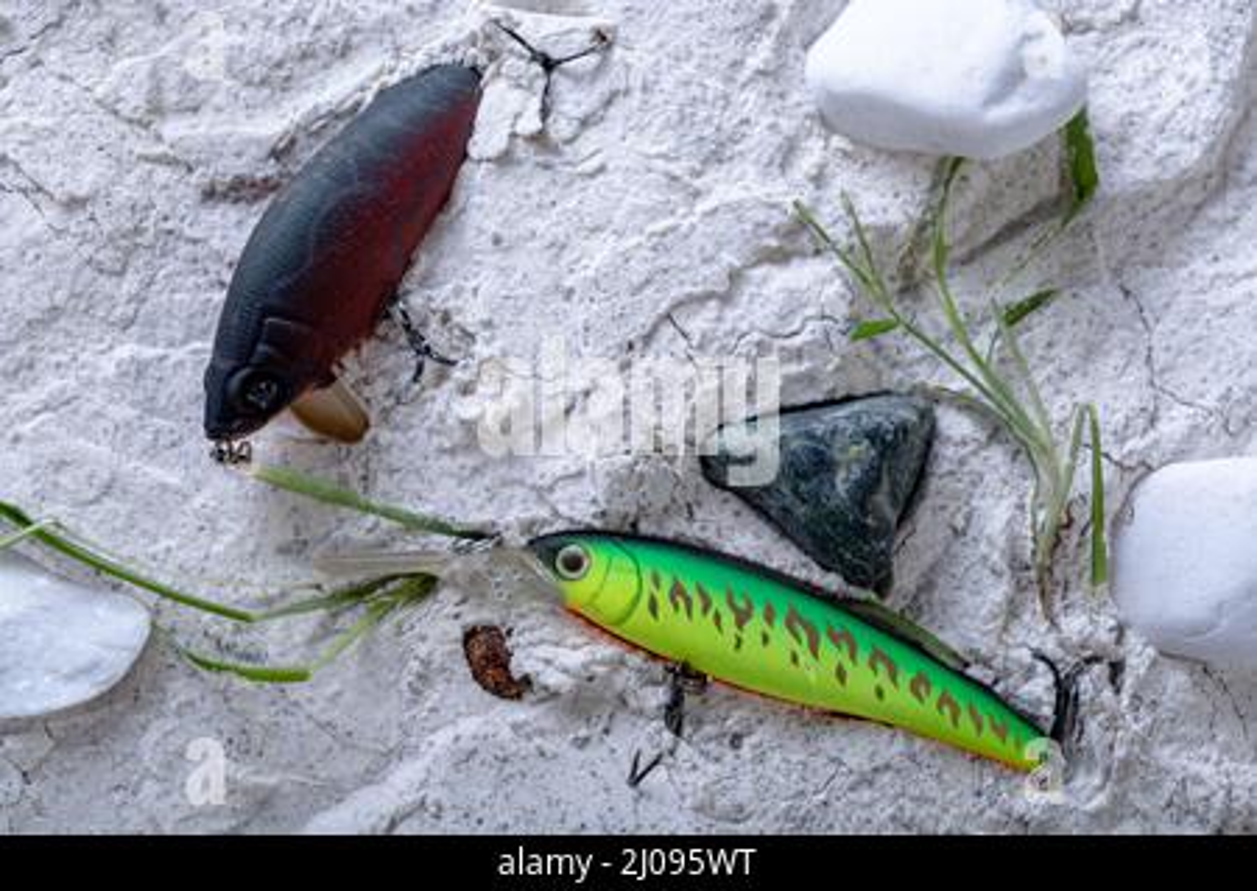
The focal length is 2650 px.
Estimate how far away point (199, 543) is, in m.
0.45
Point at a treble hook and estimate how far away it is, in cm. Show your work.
Position in the image: (554, 60)
Endpoints: (532, 60), (610, 43)
Apparent size = √((610 − 532)² + (60 − 43)²) = 80 px
True size ≈ 1.4 cm
Distance = focal length × true size / apparent size = 2650 × 1.4 / 80 = 46.4 cm
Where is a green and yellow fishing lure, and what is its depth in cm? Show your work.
Position in the image: (783, 641)
Endpoints: (532, 546), (1046, 735)
Apparent size = √((1046 − 532)² + (735 − 546)²) = 548 px
True size ≈ 9.1 cm
Distance = focal length × true size / apparent size = 2650 × 9.1 / 548 = 44.0 cm
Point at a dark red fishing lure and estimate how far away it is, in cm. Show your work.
Position in the image: (339, 255)
Endpoints: (216, 456), (501, 26)
Apparent size = √((501 − 216)² + (456 − 26)²) = 516 px
True size ≈ 8.5 cm
Distance = focal length × true size / apparent size = 2650 × 8.5 / 516 = 43.7 cm
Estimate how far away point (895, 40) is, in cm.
44.4
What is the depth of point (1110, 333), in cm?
45.8
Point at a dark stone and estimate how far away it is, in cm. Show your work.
Position in the image: (831, 479)
Endpoints: (702, 459), (914, 490)
Apparent size = √((914 − 702)² + (490 − 459)²) = 214 px
True size ≈ 3.6 cm
Distance = focal length × true size / apparent size = 2650 × 3.6 / 214 = 44.6 cm
